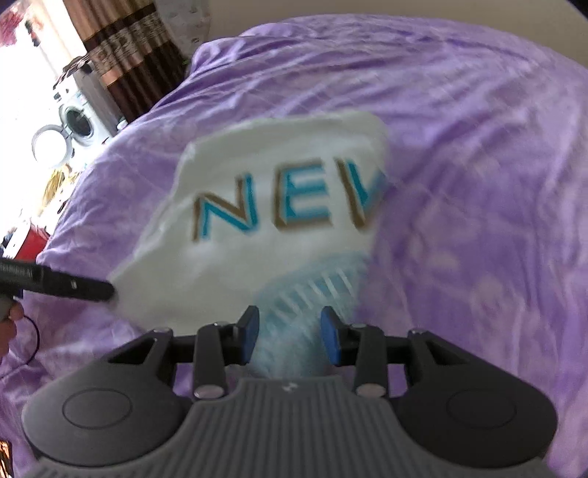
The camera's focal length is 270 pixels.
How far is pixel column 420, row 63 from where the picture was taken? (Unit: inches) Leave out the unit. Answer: 18
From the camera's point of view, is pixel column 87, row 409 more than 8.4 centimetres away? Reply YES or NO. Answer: NO.
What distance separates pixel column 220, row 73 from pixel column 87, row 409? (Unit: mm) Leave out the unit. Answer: 646
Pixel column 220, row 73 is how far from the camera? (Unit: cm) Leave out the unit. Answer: 52
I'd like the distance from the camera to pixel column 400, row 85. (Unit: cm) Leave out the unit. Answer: 40
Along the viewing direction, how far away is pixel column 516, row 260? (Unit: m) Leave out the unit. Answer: 0.21
